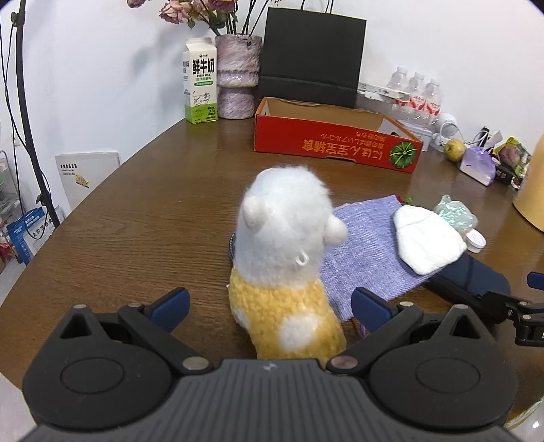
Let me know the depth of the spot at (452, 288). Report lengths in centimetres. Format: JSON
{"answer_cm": 19.6}
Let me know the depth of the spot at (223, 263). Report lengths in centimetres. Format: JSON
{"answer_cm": 23.2}
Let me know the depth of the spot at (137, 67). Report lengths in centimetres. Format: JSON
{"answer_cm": 64.1}
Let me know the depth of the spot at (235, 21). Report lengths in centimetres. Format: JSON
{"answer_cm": 46.3}
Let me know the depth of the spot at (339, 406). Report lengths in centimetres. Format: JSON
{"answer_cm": 4.3}
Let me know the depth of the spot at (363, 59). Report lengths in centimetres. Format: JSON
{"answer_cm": 59.8}
